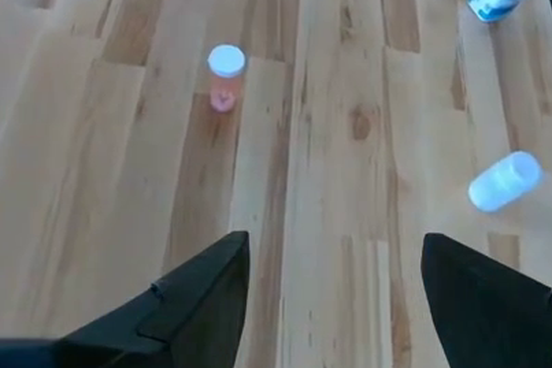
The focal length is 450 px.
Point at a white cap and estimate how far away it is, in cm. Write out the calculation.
Location: (226, 62)
Edges: (208, 60), (244, 60)
Size in the image = 244 - 208 = 36 px
Actual size ≈ 2.7 cm
Distance from the camera = focal length * actual size / size in the image = 450 * 2.7 / 36 = 33.8 cm
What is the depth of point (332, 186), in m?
0.38
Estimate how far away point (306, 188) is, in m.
0.37
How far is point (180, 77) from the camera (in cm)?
38.9
